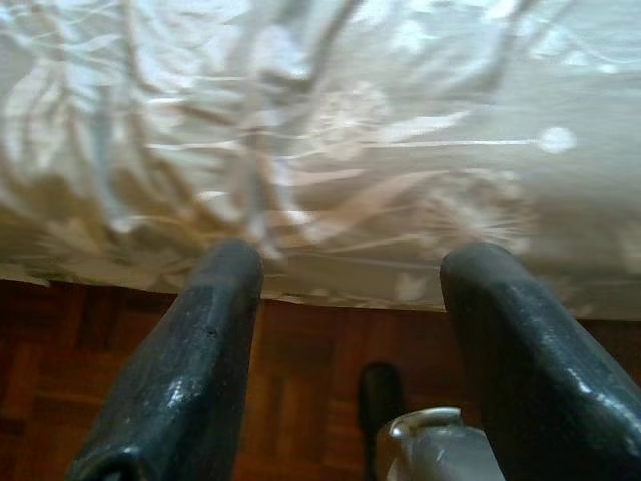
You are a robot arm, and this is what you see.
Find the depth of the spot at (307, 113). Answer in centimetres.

About 29.5 cm

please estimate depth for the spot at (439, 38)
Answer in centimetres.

About 29.6 cm

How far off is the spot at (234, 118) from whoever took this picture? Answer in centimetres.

About 29.1 cm

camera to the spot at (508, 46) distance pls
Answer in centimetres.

About 29.3 cm

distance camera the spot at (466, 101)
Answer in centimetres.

About 28.7 cm

